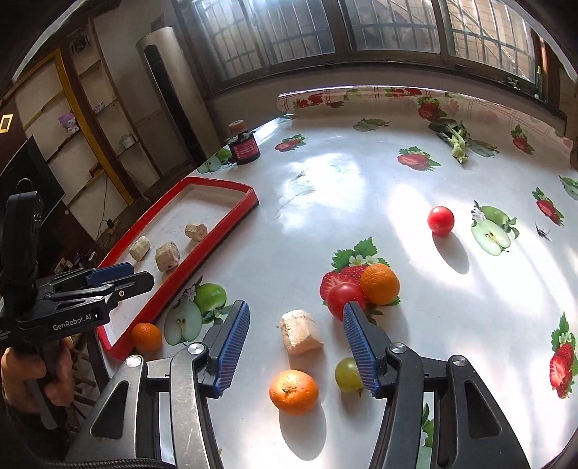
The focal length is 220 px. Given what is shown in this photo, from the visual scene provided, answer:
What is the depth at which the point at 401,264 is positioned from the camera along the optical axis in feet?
0.656

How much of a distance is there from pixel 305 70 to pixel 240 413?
1649 millimetres

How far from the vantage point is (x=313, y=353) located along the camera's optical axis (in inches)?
6.64

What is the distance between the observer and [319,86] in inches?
46.31

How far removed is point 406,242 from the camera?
0.214 meters

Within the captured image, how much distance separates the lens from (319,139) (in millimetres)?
436

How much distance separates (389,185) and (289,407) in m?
0.284

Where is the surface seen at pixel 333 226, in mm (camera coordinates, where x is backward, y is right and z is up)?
(-257, 45, 26)

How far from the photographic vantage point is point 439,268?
18.5 centimetres

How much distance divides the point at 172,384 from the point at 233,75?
2.326 m

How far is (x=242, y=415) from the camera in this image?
0.143 m

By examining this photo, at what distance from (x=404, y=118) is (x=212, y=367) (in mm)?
595

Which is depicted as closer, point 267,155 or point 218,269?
point 218,269

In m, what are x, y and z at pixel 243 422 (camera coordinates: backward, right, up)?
(-0.138, -0.042, -0.143)

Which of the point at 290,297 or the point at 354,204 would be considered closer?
the point at 290,297

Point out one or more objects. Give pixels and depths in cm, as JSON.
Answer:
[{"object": "fruit-print tabletop", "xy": [324, 188], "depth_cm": 31.0}]

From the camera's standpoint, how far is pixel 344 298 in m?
0.166

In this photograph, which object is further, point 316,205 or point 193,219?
point 193,219
